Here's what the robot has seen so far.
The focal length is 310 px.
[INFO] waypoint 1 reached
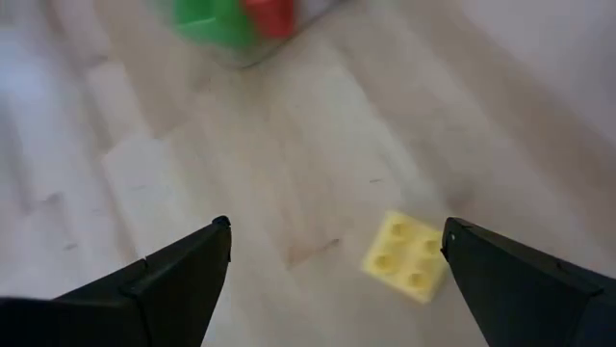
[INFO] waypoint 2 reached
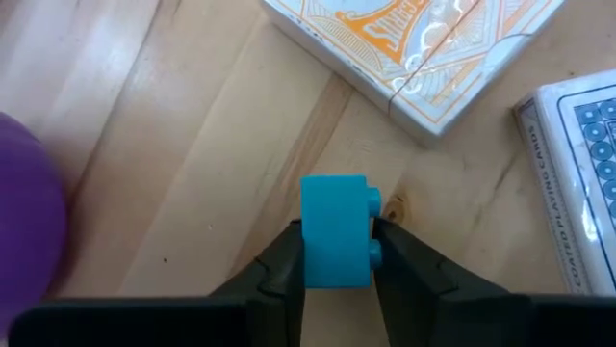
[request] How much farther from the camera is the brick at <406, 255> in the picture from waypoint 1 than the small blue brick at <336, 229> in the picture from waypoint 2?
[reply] 65 millimetres
